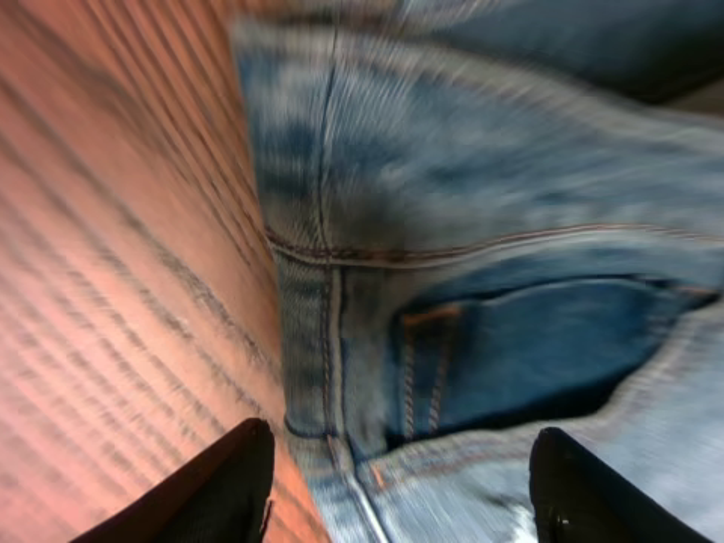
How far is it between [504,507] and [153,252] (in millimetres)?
108

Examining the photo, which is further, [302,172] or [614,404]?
[614,404]

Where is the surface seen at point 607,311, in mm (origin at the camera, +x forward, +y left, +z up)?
(113, -59, -10)

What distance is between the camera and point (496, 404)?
119mm

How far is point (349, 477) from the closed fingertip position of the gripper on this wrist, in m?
0.03

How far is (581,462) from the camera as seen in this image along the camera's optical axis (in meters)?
0.07

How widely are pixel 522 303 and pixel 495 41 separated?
56 mm

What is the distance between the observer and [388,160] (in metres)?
0.10

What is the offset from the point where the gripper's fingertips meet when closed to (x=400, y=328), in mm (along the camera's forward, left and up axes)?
(16, -1, 21)

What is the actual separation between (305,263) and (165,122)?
0.04m

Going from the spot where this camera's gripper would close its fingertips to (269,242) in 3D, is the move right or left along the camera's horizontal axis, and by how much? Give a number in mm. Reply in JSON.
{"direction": "left", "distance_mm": 27}

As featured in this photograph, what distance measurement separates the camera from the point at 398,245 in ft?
0.34

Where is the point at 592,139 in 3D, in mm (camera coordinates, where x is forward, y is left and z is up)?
(100, -49, 28)

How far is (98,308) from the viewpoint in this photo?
0.11 metres

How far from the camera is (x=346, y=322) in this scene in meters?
0.11

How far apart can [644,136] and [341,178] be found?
0.216 feet

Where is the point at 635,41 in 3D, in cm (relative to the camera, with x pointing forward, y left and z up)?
(9.6, -5.7, 4.8)

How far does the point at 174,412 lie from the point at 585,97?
0.377ft

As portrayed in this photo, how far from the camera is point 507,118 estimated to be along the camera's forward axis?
9.8 cm

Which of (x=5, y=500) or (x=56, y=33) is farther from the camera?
(x=5, y=500)

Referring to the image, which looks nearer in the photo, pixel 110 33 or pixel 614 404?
pixel 110 33

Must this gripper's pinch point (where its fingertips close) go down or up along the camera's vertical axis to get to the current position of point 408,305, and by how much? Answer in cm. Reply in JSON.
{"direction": "up", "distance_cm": 2.6}

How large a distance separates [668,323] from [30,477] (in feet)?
0.51

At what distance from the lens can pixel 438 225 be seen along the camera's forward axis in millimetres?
103

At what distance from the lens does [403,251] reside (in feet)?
0.34
